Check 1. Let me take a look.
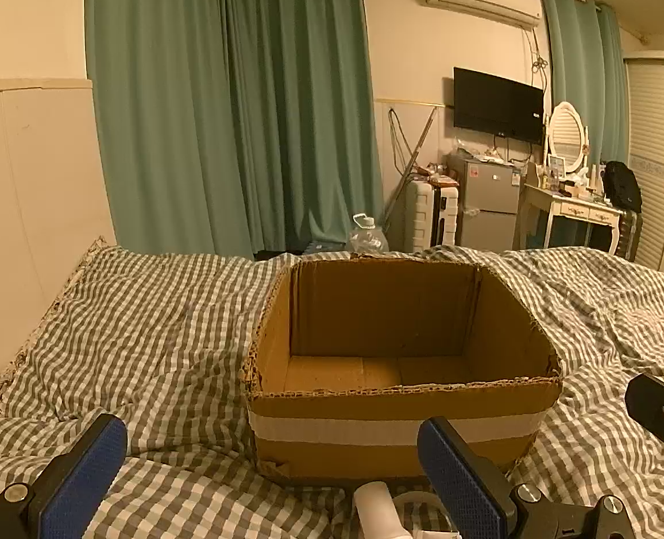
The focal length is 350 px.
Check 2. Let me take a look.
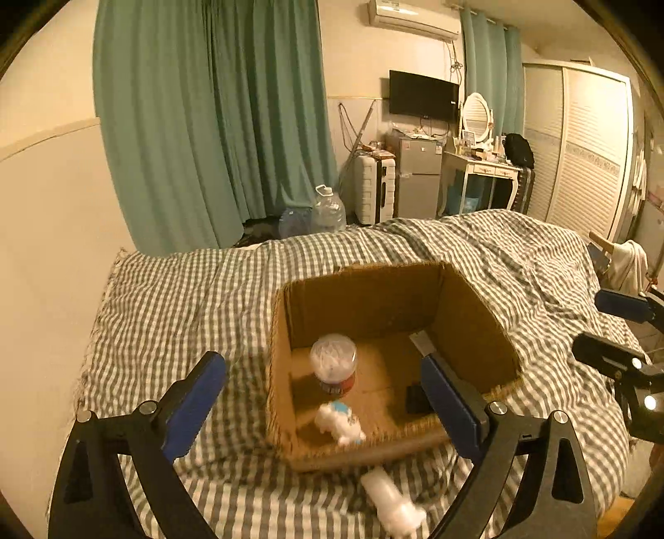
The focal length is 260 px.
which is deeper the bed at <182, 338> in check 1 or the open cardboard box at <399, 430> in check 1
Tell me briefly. The bed, it's more distant.
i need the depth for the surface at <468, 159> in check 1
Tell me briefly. Its depth is about 2.022 meters.
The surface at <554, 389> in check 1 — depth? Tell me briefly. Somewhere near 0.246 meters.
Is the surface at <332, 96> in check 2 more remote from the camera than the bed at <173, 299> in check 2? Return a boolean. true
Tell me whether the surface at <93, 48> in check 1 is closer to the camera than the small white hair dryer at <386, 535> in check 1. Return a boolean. false
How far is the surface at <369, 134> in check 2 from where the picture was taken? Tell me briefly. I'd estimate 2.001 meters.
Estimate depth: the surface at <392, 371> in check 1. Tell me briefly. Depth: 0.468 meters.
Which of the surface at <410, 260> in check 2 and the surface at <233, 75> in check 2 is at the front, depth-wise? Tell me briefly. Closer: the surface at <410, 260> in check 2
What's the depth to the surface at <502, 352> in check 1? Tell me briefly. Roughly 0.372 meters.
